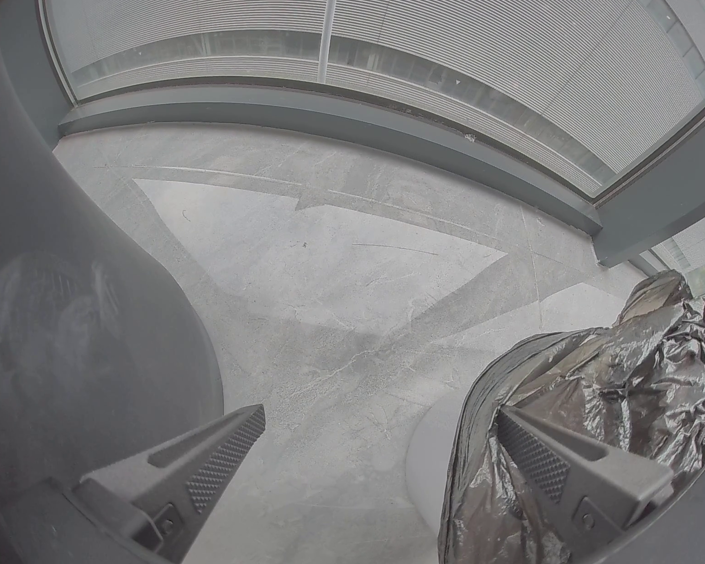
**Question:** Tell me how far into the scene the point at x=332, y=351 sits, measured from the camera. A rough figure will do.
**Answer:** It's roughly 25cm from the lens.

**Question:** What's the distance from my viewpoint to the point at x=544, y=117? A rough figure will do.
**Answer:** That's 31cm.

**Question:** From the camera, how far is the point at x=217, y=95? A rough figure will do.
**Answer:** Its depth is about 32cm.

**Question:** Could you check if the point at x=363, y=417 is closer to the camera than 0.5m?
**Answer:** yes

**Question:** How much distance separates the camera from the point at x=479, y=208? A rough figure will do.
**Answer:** 37cm or so.

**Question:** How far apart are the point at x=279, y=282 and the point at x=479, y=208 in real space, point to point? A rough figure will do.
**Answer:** Roughly 34cm in a straight line.

